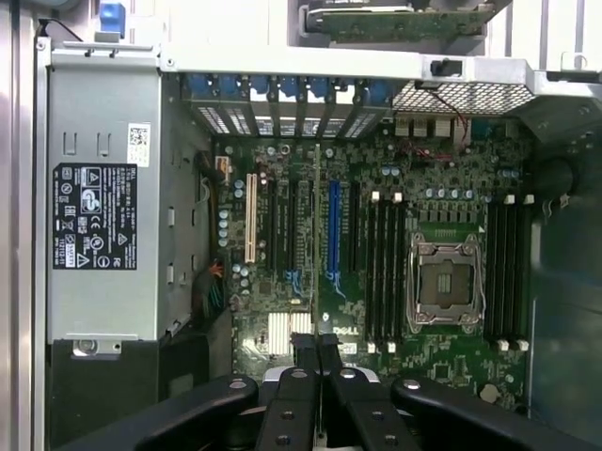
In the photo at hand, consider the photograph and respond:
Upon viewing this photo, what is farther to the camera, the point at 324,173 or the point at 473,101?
the point at 324,173

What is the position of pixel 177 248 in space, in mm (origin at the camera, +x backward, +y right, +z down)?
(-268, -89, 14)

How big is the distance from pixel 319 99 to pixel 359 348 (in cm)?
24.6

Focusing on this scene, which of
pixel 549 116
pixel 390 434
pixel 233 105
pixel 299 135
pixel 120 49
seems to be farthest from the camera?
pixel 299 135

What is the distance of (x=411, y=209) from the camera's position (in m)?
0.376

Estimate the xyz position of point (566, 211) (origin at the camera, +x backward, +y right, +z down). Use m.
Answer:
(-0.336, 0.245, -0.016)

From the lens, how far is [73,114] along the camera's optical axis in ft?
0.718

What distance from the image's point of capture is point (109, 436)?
0.075 meters

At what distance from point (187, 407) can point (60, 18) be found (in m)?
0.446

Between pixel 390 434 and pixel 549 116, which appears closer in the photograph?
pixel 390 434

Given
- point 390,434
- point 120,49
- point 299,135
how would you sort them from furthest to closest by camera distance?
point 299,135, point 120,49, point 390,434

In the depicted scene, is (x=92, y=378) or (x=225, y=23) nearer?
(x=92, y=378)

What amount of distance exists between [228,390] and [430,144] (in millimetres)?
342

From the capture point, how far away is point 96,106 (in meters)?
0.219

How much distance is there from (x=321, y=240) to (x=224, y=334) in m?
0.131

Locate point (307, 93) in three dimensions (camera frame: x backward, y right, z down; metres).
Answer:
(-0.259, 0.005, -0.096)

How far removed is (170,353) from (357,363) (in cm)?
20.8

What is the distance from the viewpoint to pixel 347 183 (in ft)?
1.225

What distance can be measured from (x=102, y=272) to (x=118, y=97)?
0.348ft

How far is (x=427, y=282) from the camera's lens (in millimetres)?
375

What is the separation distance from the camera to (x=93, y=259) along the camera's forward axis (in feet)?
0.728

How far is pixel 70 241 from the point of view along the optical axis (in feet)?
0.724

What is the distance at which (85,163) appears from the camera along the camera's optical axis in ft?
0.722
